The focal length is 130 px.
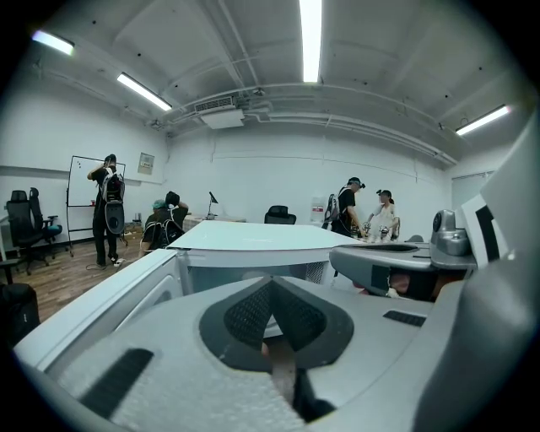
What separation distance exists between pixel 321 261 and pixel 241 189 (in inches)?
103.57

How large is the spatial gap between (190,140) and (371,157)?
4.539 metres

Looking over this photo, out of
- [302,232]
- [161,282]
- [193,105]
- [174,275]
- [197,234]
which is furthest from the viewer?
[193,105]

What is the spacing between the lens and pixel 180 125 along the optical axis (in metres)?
2.673

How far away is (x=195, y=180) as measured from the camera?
2.923 m

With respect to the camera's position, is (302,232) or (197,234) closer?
(197,234)

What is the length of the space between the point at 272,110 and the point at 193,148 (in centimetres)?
228.1

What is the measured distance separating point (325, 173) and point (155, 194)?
4.520 m

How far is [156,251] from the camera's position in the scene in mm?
141

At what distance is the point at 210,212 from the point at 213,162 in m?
1.209

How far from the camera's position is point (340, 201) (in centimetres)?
178.9

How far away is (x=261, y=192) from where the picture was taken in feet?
8.652

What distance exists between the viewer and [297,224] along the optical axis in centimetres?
252.7

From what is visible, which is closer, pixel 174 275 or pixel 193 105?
pixel 174 275

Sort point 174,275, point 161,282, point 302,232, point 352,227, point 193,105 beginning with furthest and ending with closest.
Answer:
point 193,105 > point 352,227 > point 302,232 > point 174,275 > point 161,282

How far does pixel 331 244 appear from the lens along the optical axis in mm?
269

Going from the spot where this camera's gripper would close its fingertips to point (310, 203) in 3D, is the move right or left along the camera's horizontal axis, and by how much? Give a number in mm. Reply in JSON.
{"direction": "right", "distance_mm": 779}

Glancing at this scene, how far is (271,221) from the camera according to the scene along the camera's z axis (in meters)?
1.929

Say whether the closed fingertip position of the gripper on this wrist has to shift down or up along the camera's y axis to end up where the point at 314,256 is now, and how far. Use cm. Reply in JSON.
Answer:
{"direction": "down", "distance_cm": 3.1}

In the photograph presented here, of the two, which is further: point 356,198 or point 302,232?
point 356,198

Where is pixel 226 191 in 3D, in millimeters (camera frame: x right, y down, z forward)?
(-992, -500, 2778)

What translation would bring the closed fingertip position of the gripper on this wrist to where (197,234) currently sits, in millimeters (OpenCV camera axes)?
(-168, -9, 145)

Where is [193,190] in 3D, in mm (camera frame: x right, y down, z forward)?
(-1954, -605, 2938)

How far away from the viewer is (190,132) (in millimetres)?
2924

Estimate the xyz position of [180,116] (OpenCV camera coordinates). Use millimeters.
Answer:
(-2173, -2368, 2267)

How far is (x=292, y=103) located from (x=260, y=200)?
2143 millimetres

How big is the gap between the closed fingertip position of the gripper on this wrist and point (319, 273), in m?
0.222
